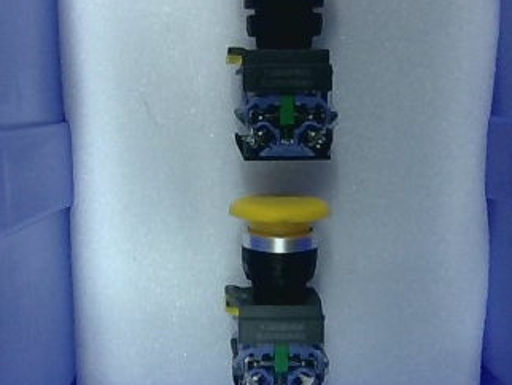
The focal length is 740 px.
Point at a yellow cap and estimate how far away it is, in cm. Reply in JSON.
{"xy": [274, 215], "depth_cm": 26.5}
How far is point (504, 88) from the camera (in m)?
0.285
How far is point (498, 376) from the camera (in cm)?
29.7
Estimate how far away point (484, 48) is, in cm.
29.2
